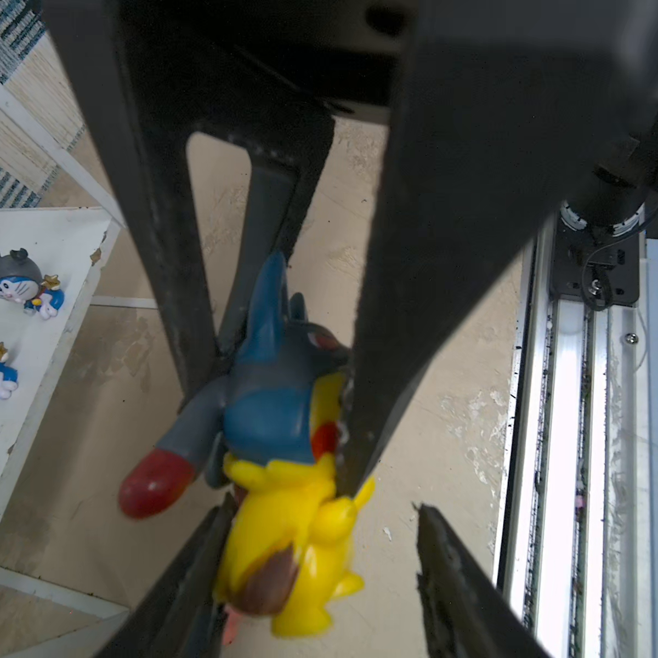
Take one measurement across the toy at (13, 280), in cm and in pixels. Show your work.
True size ≈ 3.1 cm
Edges: (5, 299), (26, 252)
Size in pixels = sqrt((26 - 5)^2 + (299 - 252)^2) = 51 px
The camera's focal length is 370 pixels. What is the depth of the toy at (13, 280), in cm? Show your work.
Depth = focal length * true size / size in pixels = 370 * 3.1 / 51 = 22.5 cm
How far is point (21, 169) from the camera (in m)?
0.595
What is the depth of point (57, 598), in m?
0.345
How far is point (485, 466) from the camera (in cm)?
31.4
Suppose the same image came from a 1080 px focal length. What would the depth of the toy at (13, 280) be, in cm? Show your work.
Depth = focal length * true size / size in pixels = 1080 * 3.1 / 51 = 65.6 cm
